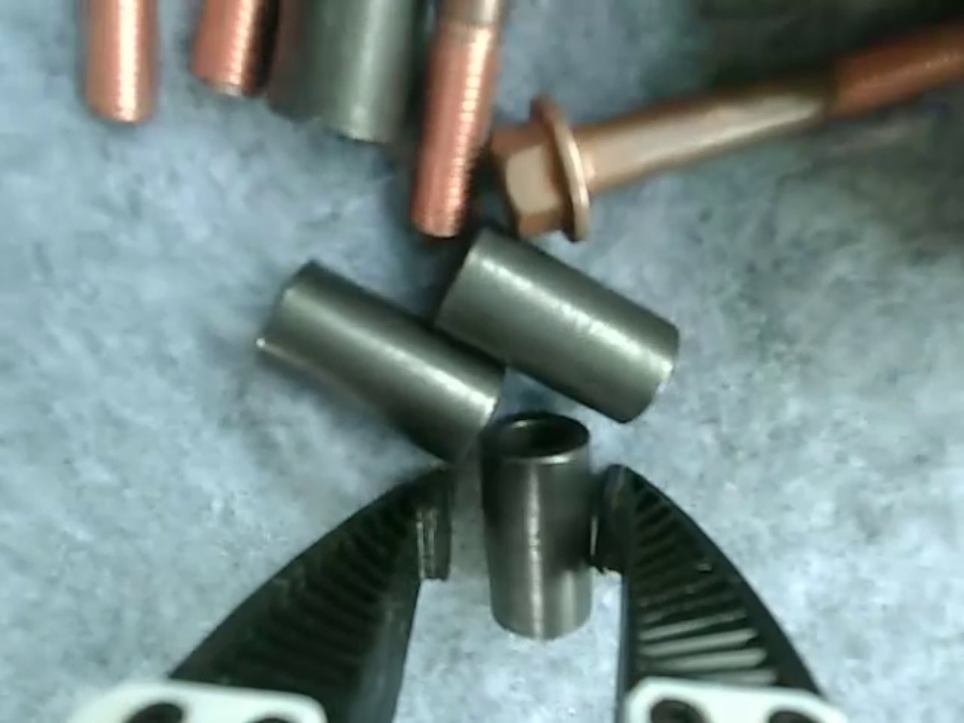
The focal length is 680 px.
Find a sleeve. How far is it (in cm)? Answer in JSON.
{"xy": [536, 565], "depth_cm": 10.6}
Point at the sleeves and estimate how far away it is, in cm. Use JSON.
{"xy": [558, 323], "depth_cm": 9.6}
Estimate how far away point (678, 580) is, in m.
0.094
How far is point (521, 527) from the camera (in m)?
0.105
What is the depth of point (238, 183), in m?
0.102
